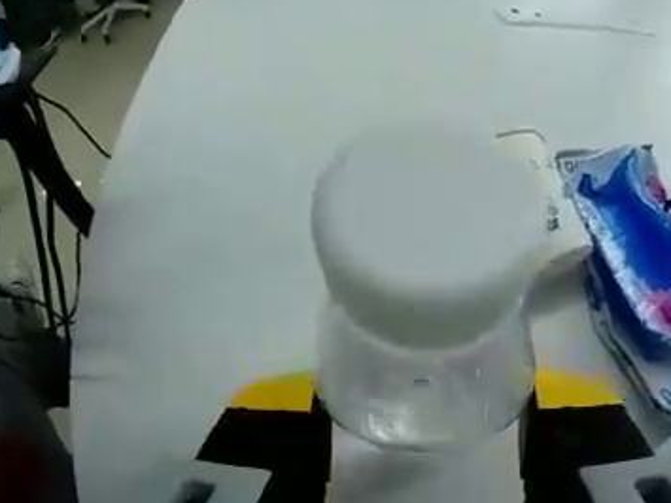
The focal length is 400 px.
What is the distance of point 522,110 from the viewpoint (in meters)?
0.317

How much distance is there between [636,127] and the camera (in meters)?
0.297

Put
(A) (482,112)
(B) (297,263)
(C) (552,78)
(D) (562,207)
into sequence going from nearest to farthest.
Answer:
1. (D) (562,207)
2. (B) (297,263)
3. (A) (482,112)
4. (C) (552,78)

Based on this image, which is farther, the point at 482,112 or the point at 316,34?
the point at 316,34

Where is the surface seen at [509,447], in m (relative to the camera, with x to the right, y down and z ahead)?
(0.085, 0.108, 0.181)

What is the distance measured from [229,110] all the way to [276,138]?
6.8cm

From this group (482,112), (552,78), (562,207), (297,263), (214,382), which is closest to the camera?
(562,207)

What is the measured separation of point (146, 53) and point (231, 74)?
2149mm

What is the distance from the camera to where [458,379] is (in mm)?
85

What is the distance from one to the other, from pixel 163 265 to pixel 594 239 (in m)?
0.282

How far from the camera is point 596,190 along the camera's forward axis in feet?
0.730

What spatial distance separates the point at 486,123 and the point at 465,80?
0.220ft

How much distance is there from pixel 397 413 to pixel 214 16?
55.0cm

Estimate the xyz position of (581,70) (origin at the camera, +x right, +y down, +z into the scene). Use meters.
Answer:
(0.269, -0.201, 0.350)

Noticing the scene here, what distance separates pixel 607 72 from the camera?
349 millimetres

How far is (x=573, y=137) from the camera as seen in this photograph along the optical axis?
0.294 m

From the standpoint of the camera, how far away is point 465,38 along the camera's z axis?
1.279ft

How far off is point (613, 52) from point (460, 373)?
20.53 inches

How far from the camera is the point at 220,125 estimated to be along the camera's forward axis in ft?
1.093

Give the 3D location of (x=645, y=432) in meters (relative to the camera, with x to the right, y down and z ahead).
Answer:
(0.172, 0.117, 0.166)

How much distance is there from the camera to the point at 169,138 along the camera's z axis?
0.330 metres

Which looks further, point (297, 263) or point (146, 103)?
point (146, 103)

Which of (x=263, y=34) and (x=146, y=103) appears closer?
(x=146, y=103)
